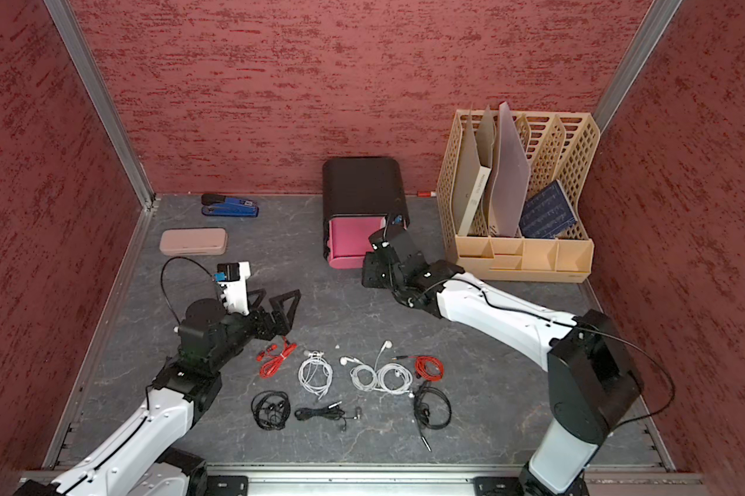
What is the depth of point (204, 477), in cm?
67.8
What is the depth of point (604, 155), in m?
1.056
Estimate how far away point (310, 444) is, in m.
0.816
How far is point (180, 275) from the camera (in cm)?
106.0
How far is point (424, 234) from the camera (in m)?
1.157
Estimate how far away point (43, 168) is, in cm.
82.2
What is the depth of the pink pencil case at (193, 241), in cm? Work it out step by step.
Physical size ≈ 17.6 cm
Edges: (159, 241), (227, 241)
Apparent size = 227 - 159 = 68 px
Focal length ≈ 430 px
Distance = focal length × physical size / apparent size = 430 × 17.6 / 68 = 111.3 cm
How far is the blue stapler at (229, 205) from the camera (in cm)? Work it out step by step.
Physical size ≈ 15.6 cm
Edges: (201, 205), (257, 205)
Apparent size = 257 - 201 = 56 px
Distance = focal length × physical size / apparent size = 430 × 15.6 / 56 = 119.8 cm
